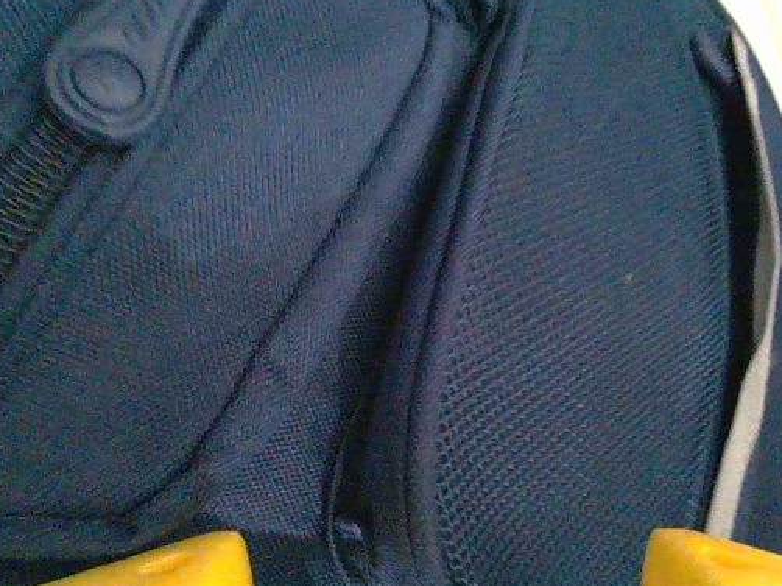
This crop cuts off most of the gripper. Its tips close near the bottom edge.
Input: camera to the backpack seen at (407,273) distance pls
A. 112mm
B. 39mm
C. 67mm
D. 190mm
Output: A
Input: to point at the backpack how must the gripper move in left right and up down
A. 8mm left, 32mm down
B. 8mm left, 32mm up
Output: B
